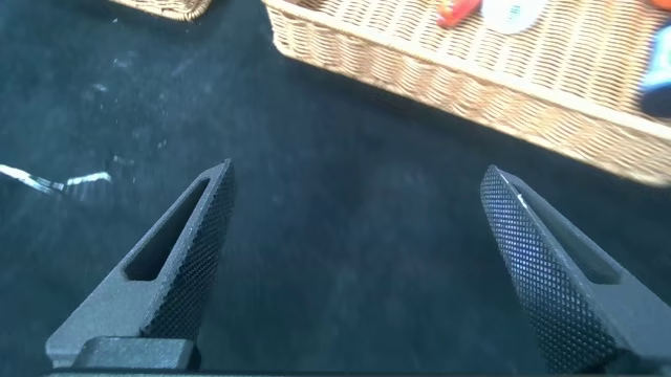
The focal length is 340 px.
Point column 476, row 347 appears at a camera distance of 26 centimeters.
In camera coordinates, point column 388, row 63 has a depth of 30 centimeters.
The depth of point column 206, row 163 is 33 centimeters.
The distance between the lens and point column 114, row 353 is 6 centimeters.
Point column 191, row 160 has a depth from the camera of 33 centimeters.
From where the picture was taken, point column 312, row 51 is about 33 centimeters away.
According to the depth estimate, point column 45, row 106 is 36 centimeters from the camera.
